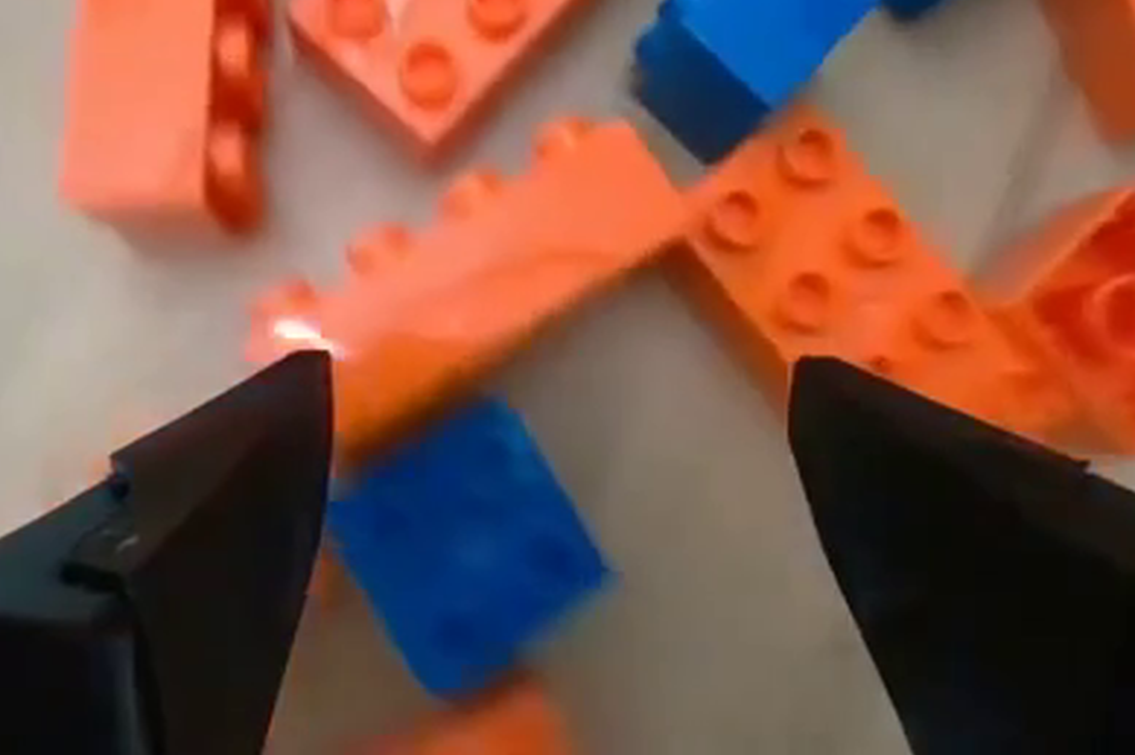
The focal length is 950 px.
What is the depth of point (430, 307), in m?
0.133
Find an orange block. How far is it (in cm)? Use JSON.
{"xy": [433, 4], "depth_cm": 15.1}
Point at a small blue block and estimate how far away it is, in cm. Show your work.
Position in the image: (465, 543)
Edge pixels: (405, 447), (527, 645)
Apparent size = sqrt((527 - 405)^2 + (645 - 447)^2) = 233 px
Physical size ≈ 3.3 cm
Depth = focal length * physical size / apparent size = 950 * 3.3 / 233 = 13.5 cm
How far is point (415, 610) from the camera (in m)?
0.134
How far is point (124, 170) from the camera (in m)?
0.130
